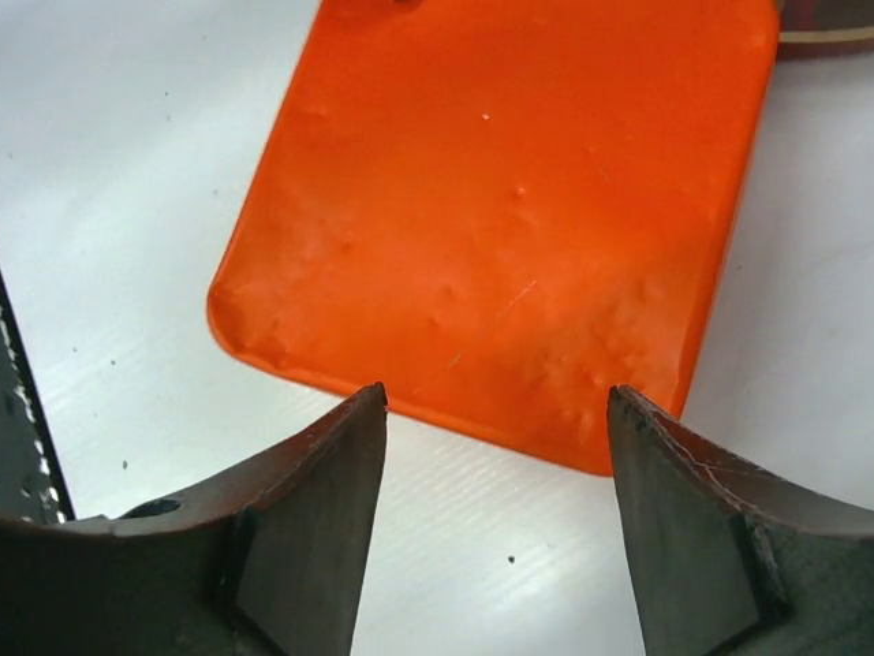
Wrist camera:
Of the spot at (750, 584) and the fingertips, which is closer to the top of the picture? The fingertips
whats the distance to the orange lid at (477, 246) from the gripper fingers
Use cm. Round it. Approximately 8 centimetres
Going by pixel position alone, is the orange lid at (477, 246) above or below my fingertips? Above
